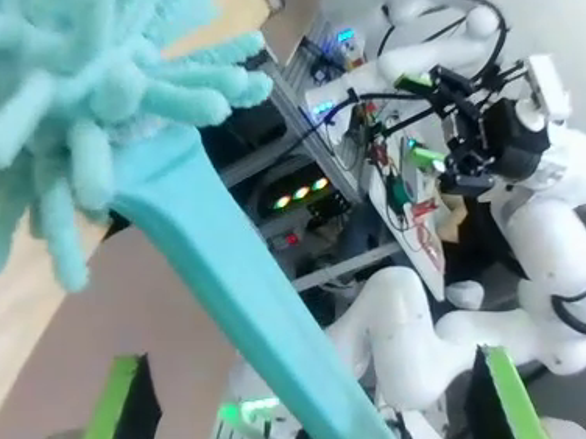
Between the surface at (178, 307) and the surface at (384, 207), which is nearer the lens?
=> surface at (178, 307)
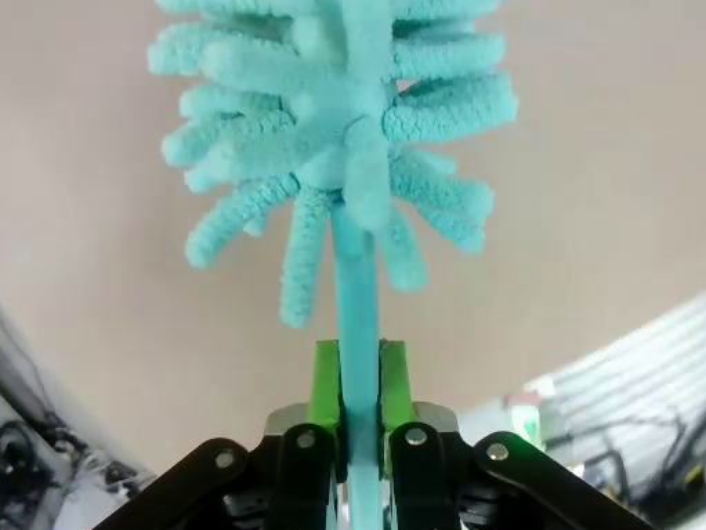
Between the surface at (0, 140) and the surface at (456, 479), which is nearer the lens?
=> surface at (456, 479)
